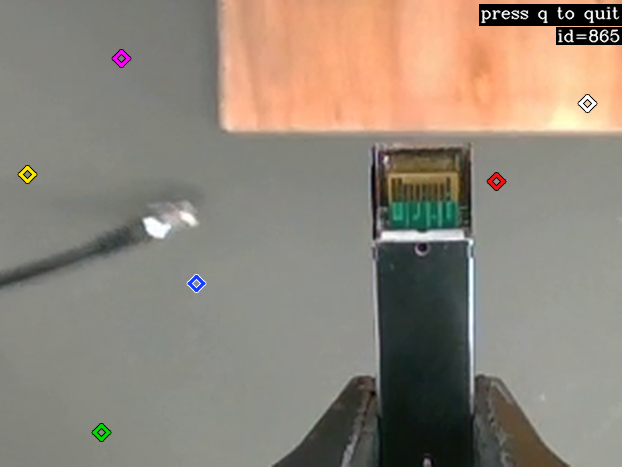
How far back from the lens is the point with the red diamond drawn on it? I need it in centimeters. 38.0 centimetres.
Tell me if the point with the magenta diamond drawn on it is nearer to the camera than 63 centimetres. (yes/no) Yes.
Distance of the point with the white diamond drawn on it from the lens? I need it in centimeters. 36.2 centimetres.
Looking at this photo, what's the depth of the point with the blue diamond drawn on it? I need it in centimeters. 41.1 centimetres.
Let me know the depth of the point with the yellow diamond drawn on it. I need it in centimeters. 42.4 centimetres.
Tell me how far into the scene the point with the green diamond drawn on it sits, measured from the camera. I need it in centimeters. 42.5 centimetres.
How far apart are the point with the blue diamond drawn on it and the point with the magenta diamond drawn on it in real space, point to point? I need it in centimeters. 10.7 centimetres.
